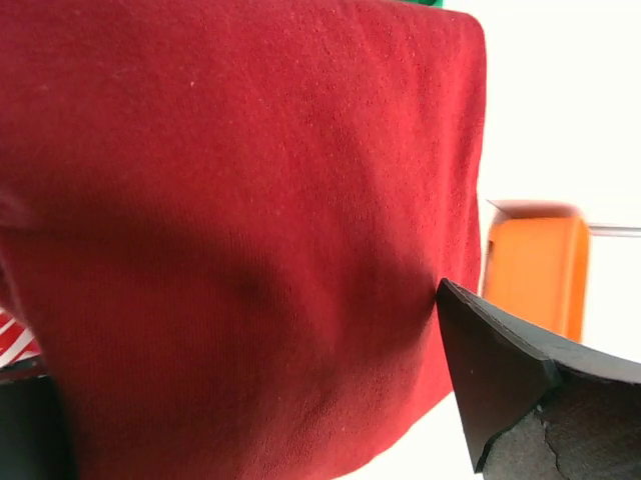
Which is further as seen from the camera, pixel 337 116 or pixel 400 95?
pixel 400 95

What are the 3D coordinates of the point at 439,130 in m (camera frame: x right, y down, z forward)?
(0.041, -0.041, 0.143)

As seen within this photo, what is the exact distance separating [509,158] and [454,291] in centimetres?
50.9

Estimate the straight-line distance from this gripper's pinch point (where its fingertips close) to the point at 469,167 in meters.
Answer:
0.082

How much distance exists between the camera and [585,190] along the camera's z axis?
2.212 feet

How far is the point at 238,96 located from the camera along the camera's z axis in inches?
3.28

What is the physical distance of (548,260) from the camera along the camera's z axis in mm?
755

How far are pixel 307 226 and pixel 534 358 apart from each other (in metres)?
0.058

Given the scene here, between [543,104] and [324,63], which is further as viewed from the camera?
[543,104]

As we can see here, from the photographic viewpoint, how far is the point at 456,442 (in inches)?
31.89

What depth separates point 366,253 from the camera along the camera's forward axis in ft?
0.383

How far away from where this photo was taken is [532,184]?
2.253 feet

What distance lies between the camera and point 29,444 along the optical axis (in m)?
0.060

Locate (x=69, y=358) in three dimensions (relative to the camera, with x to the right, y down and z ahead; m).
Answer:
(-0.044, 0.020, 0.067)

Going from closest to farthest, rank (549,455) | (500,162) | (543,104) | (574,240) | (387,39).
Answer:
(549,455)
(387,39)
(543,104)
(500,162)
(574,240)

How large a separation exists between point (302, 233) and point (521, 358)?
0.057m

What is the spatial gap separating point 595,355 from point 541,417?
0.017m

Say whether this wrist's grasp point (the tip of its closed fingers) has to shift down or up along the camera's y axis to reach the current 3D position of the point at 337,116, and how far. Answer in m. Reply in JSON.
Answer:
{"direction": "up", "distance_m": 0.052}

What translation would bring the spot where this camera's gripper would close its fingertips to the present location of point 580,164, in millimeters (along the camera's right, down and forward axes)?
(359, -127, 398)

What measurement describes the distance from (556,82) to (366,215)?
0.335 meters

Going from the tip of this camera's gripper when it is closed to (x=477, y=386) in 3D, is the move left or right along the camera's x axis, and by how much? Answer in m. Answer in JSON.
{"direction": "right", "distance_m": 0.043}

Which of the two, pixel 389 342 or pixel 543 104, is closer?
pixel 389 342

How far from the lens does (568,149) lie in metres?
0.498

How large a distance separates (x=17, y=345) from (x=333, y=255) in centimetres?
16.2

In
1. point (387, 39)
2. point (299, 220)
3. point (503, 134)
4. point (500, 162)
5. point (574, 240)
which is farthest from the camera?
point (574, 240)

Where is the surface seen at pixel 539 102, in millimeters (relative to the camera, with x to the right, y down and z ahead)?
(213, -139, 389)

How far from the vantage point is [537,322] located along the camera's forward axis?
745 millimetres
